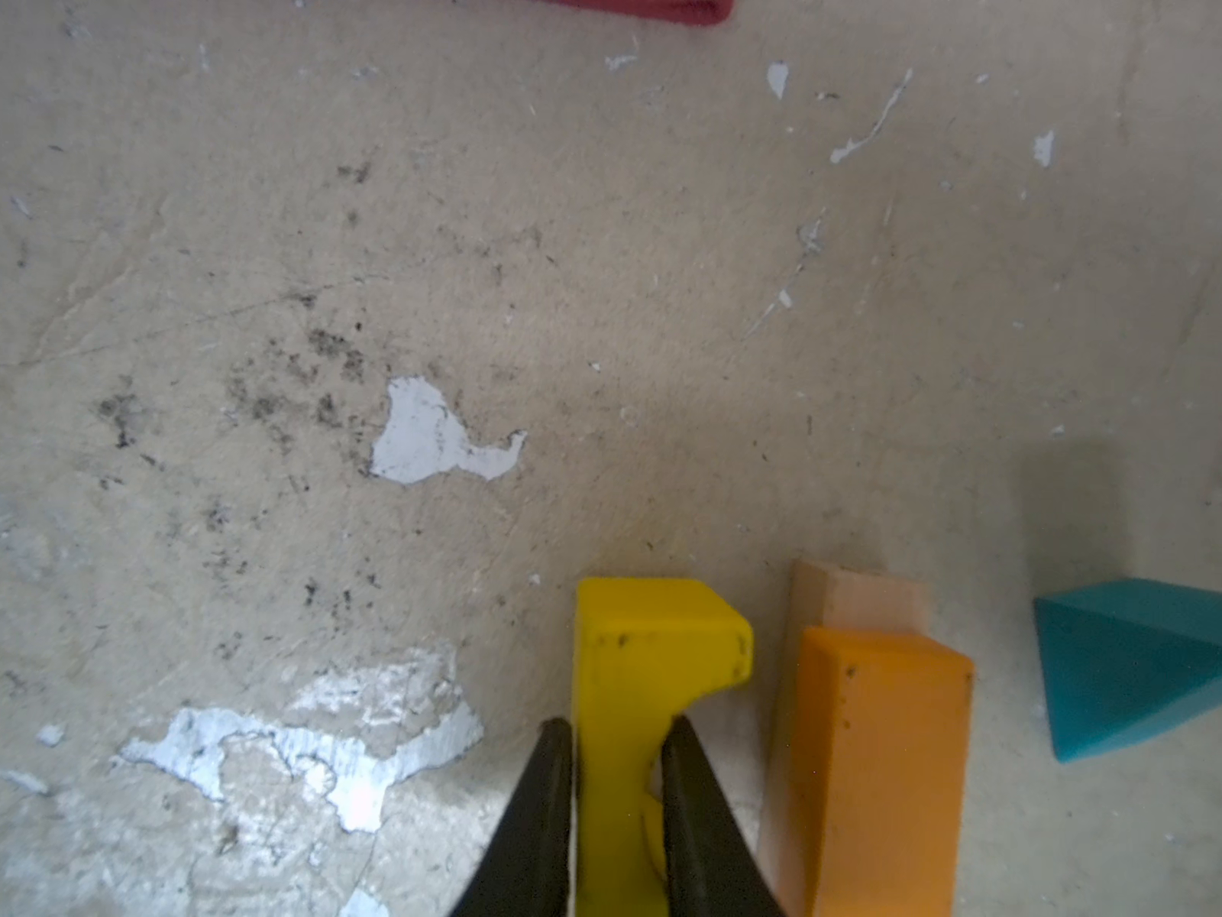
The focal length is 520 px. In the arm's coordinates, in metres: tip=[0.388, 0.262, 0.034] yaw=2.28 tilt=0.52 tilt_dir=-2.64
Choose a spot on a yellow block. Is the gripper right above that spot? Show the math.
Yellow block: at (661, 651)
Going straight down, the gripper lands at: (605, 750)
Gap right in the picture ~ 0.008 m
Gap up in the picture ~ 0.020 m
Picture right, in the arm's axes = (cos(yaw), sin(yaw)) = (cos(2.28), sin(2.28)) = (-0.651, 0.759)
Picture up, in the arm's axes = (-sin(yaw), cos(yaw)) = (-0.759, -0.651)
Move = gap right * picture right + gap up * picture up = 0.008 * (-0.651, 0.759) + 0.020 * (-0.759, -0.651) = (-0.020, -0.007) m
Target = tip + move = (0.388, 0.262) + (-0.020, -0.007) = (0.368, 0.255) m
Distance to move = sqrt((-0.020)**2 + (-0.007)**2) = 0.021 m
Lined up (within 0.02 m)? 0.021 >= 0.02, so no
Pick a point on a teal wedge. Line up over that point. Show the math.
Teal wedge: at (1149, 674)
Going straight down, the gripper lands at: (605, 750)
Gap right in the picture ~ 0.113 m
Gap up in the picture ~ 0.007 m
Picture right, in the arm's axes = (cos(yaw), sin(yaw)) = (cos(2.28), sin(2.28)) = (-0.651, 0.759)
Picture up, in the arm's axes = (-sin(yaw), cos(yaw)) = (-0.759, -0.651)
Move = gap right * picture right + gap up * picture up = 0.113 * (-0.651, 0.759) + 0.007 * (-0.759, -0.651) = (-0.079, 0.081) m
Target = tip + move = (0.388, 0.262) + (-0.079, 0.081) = (0.309, 0.343) m
Distance to move = sqrt((-0.079)**2 + 0.081**2) = 0.113 m
Lined up already (within 0.02 m)? 0.113 >= 0.02, so no
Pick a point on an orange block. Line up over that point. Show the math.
Orange block: at (878, 754)
Going straight down, the gripper lands at: (605, 750)
Gap right in the picture ~ 0.048 m
Gap up in the picture ~ -0.001 m
Picture right, in the arm's axes = (cos(yaw), sin(yaw)) = (cos(2.28), sin(2.28)) = (-0.651, 0.759)
Picture up, in the arm's axes = (-sin(yaw), cos(yaw)) = (-0.759, -0.651)
Move = gap right * picture right + gap up * picture up = 0.048 * (-0.651, 0.759) + (-0.001) * (-0.759, -0.651) = (-0.030, 0.037) m
Target = tip + move = (0.388, 0.262) + (-0.030, 0.037) = (0.358, 0.299) m
Distance to move = sqrt((-0.030)**2 + 0.037**2) = 0.048 m
Lined up already (within 0.02 m)? 0.048 >= 0.02, so no
